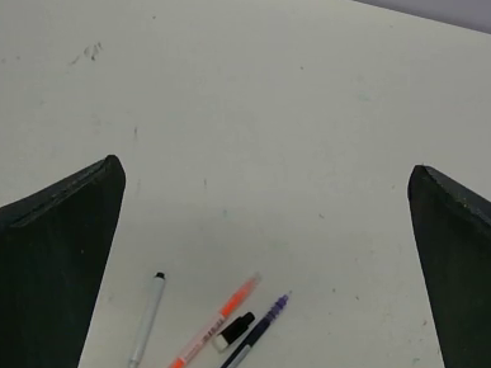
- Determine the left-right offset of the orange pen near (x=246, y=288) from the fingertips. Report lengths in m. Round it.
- left by 0.03 m
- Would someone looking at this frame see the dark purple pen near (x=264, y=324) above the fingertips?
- no
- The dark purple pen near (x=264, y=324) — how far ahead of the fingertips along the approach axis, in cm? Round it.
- 6 cm
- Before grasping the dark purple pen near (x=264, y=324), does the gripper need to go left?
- yes
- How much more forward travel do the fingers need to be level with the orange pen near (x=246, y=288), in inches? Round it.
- 3 in
